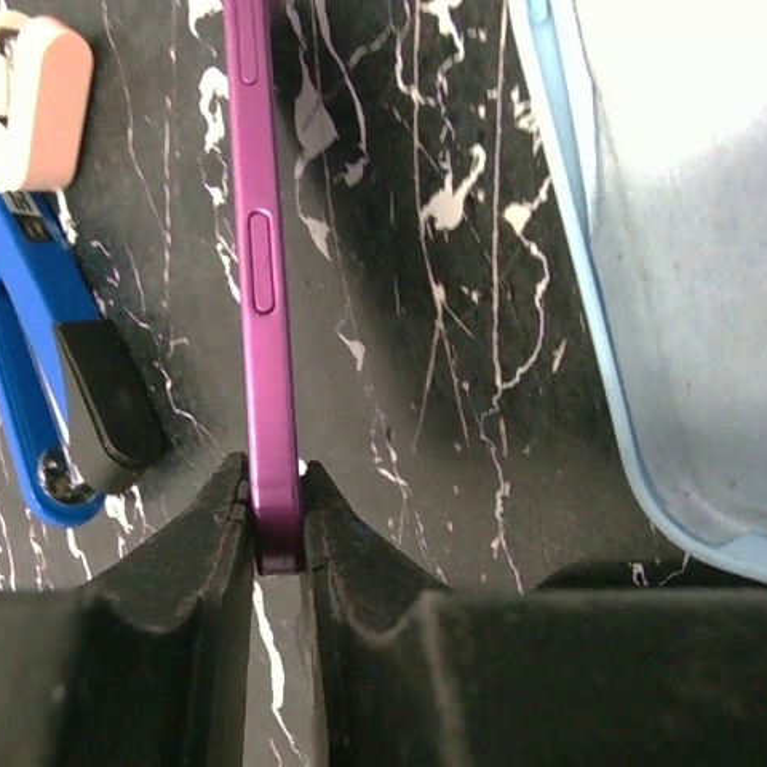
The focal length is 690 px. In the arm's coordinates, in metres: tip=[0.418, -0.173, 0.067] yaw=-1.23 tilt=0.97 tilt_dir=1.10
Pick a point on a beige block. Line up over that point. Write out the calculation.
Beige block: pixel (32, 96)
Spot straight below the gripper: (405, 428)
Offset right in the picture ≈ -0.148 m
Offset up in the picture ≈ 0.097 m
Picture right, in the arm's axes = (cos(yaw), sin(yaw)) = (cos(-1.23), sin(-1.23)) = (0.334, -0.942)
Picture up, in the arm's axes = (-sin(yaw), cos(yaw)) = (0.942, 0.334)
Move = offset right × picture right + offset up × picture up = -0.148 × (0.334, -0.942) + 0.097 × (0.942, 0.334) = (0.042, 0.172) m
New position = tip + move = (0.418, -0.173) + (0.042, 0.172) = (0.460, -0.001) m
Distance to move = √(0.042² + 0.172²) = 0.177 m
Lined up to begin with (within 0.02 m)? 0.177 ≥ 0.02, so no
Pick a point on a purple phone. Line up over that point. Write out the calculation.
Purple phone: pixel (258, 256)
Spot straight below the gripper: (405, 428)
Offset right in the picture ≈ 0.015 m, after correcting for the viewing angle (in raw pixels, the point is left of the landing spot)
Offset up in the picture ≈ 0.047 m
Picture right, in the arm's axes = (cos(yaw), sin(yaw)) = (cos(-1.23), sin(-1.23)) = (0.334, -0.942)
Picture up, in the arm's axes = (-sin(yaw), cos(yaw)) = (0.942, 0.334)
Move = offset right × picture right + offset up × picture up = 0.015 × (0.334, -0.942) + 0.047 × (0.942, 0.334) = (0.049, 0.002) m
New position = tip + move = (0.418, -0.173) + (0.049, 0.002) = (0.467, -0.171) m
Distance to move = √(0.049² + 0.002²) = 0.049 m
Lined up to begin with (within 0.02 m)? 0.049 ≥ 0.02, so no
